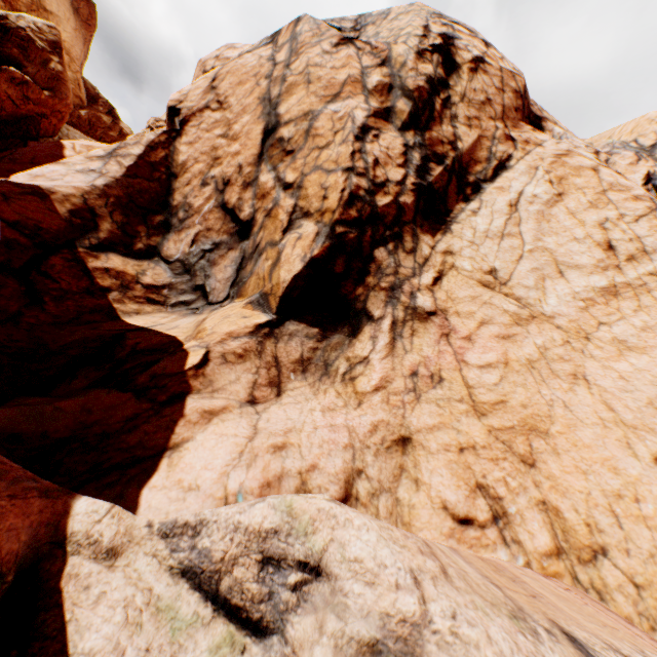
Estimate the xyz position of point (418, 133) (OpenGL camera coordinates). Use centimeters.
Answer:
(363, 786, -1327)

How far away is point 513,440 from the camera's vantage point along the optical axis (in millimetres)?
8570

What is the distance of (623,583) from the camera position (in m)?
6.84

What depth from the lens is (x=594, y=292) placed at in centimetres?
1154

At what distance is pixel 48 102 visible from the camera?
3145cm

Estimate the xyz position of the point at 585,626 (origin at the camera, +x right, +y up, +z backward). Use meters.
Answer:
(3.52, -4.09, -4.50)

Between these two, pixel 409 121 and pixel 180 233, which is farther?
pixel 180 233

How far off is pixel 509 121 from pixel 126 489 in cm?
1961

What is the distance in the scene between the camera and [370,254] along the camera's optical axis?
11.7 metres

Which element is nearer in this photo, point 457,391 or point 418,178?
point 457,391

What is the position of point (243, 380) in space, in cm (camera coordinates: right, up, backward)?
(-239, -146, -928)

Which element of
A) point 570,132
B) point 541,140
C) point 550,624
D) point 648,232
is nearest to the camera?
point 550,624

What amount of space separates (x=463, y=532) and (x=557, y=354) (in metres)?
6.32

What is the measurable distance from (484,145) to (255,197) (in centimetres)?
1012

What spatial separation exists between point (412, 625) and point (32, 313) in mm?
12430

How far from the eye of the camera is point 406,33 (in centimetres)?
1426

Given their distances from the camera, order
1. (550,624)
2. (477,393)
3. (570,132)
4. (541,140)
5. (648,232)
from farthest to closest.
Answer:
(570,132), (541,140), (648,232), (477,393), (550,624)

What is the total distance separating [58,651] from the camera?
3.72 m

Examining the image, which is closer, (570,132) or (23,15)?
(570,132)

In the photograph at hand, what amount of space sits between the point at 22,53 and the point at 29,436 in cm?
4272

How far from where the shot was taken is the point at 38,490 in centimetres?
446

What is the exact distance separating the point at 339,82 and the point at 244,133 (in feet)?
15.0

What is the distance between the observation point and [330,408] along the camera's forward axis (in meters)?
9.32
